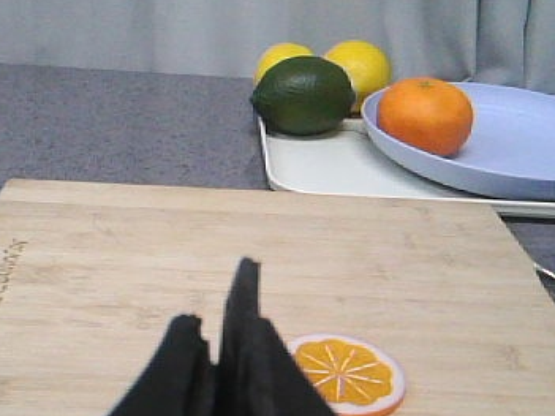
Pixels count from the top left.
Q: Which is nearer to the camera, would you say: the orange slice or the wooden board?
A. the wooden board
B. the orange slice
A: B
Q: Grasp planning: width of the green fruit?
A. 4 cm
B. 8 cm
A: B
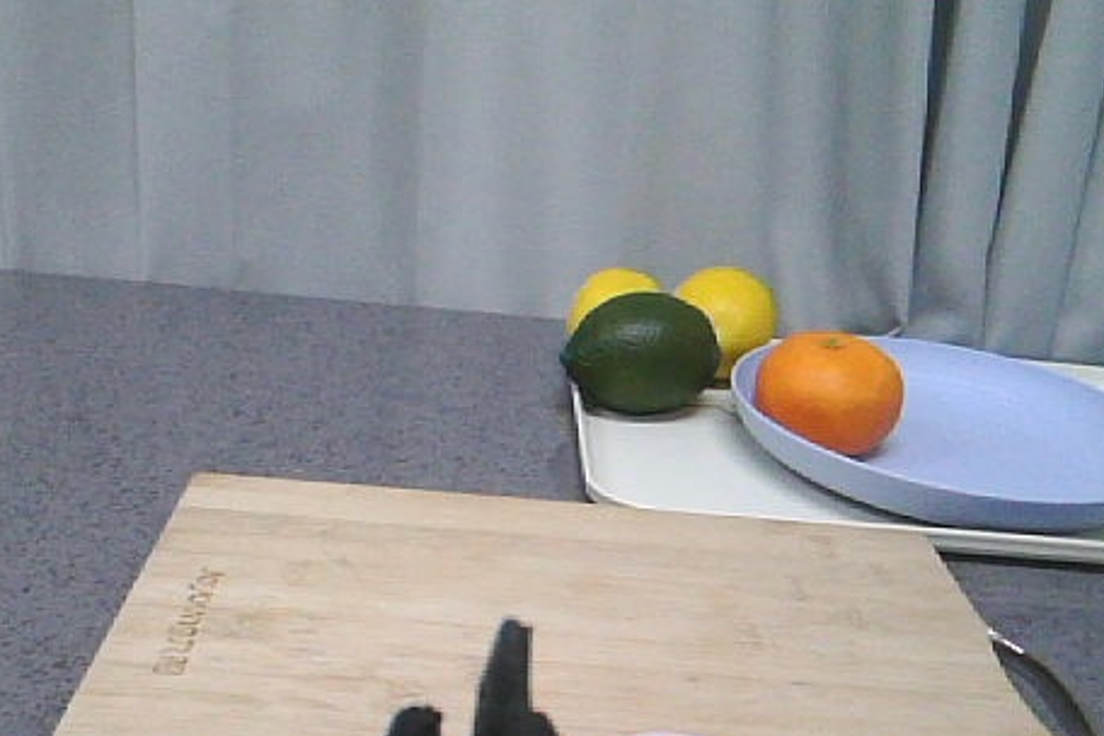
Q: Which is nearer to the camera, would you say: the wooden board or the green fruit?
A. the green fruit
B. the wooden board
A: B
